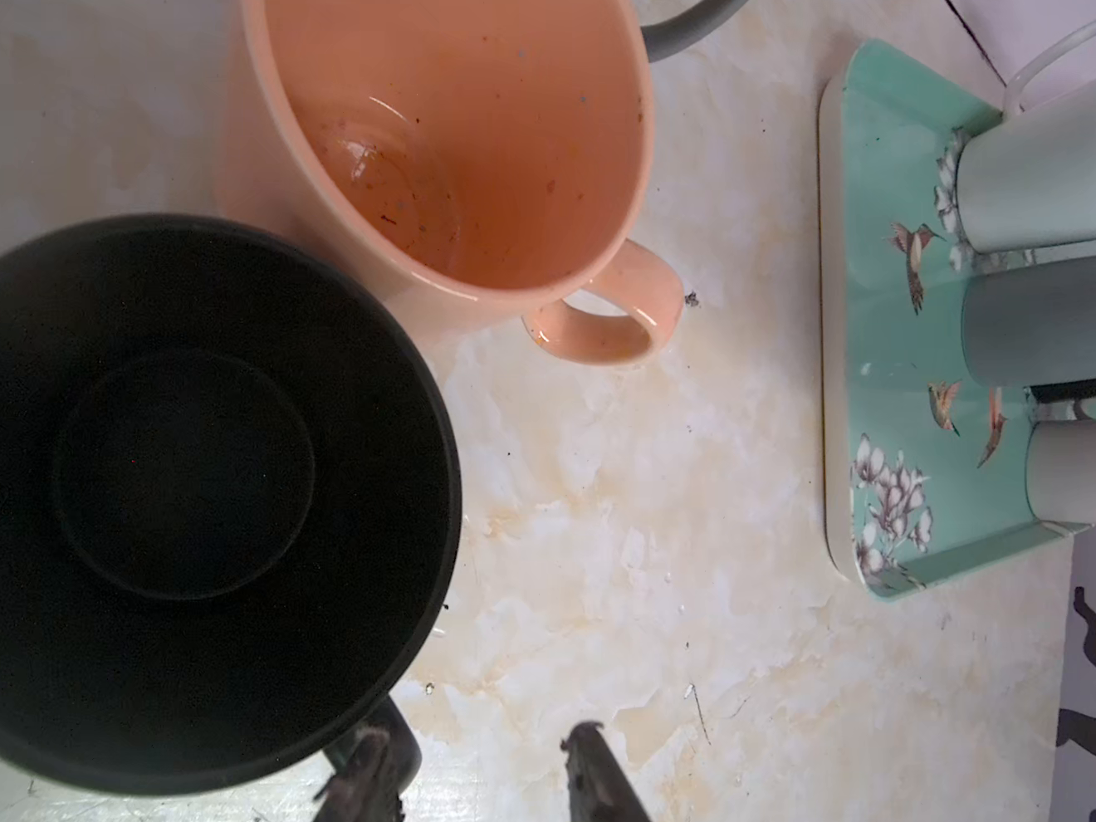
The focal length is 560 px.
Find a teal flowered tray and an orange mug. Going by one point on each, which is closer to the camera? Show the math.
Teal flowered tray: at (927, 511), depth ≈ 38.5 cm
Orange mug: at (441, 120), depth ≈ 18.3 cm
Compare the depths: 18.3 < 38.5
Closer to the camera: orange mug
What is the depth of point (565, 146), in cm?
14.9
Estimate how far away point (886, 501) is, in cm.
35.7
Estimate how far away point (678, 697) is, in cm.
27.2
